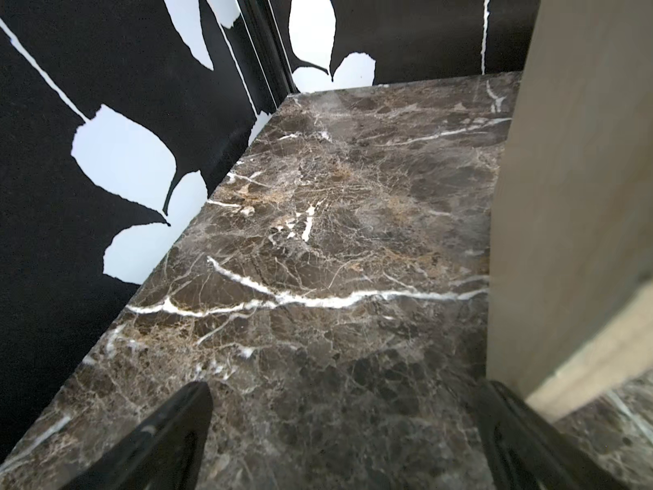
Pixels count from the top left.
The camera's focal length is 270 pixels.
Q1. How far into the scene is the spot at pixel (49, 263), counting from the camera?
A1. Depth: 22.5 cm.

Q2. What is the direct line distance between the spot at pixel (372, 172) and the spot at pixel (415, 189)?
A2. Looks like 4.8 cm.

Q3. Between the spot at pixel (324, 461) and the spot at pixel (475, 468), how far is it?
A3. 7.0 cm

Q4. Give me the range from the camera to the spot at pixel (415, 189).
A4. Estimated at 23.5 cm.

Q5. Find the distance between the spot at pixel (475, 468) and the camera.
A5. Looks like 12.0 cm.

